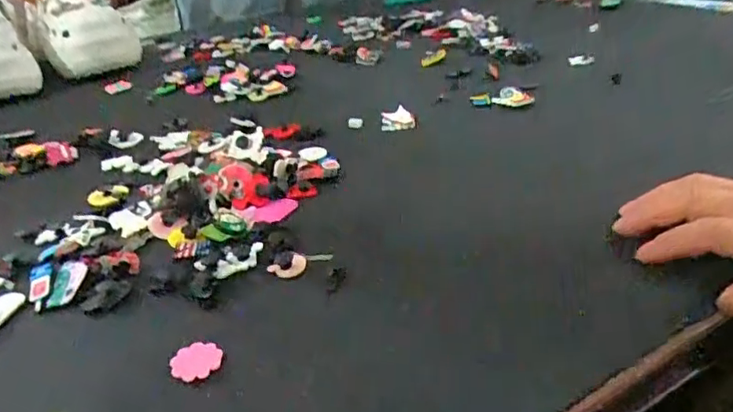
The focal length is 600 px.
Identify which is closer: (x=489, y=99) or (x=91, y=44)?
(x=489, y=99)

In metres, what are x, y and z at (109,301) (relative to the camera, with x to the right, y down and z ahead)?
(-0.149, 0.056, 0.350)

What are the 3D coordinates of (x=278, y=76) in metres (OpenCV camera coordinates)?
(-0.110, -0.162, 0.751)

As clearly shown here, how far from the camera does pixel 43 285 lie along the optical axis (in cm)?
35.8

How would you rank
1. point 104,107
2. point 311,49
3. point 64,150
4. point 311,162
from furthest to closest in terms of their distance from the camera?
point 311,49
point 104,107
point 64,150
point 311,162

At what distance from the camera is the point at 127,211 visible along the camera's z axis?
423 millimetres

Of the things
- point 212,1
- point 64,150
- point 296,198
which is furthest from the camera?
point 212,1

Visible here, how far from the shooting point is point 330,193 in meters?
0.47

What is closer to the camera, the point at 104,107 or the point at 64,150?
the point at 64,150

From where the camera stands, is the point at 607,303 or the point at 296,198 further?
the point at 296,198

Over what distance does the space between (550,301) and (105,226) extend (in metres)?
0.30

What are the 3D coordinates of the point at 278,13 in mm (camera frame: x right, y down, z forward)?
(-197, -432, 1350)

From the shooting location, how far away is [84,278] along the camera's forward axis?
364mm

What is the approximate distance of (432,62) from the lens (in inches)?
29.98

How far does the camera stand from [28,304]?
1.164ft

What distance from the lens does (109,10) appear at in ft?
2.72

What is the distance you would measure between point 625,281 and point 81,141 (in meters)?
0.50

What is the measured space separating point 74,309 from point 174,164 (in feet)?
0.63

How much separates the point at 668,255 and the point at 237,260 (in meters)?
0.25

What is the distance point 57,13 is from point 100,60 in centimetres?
9.1

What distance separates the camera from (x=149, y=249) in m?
0.40

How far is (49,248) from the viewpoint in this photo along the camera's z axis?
1.325 feet
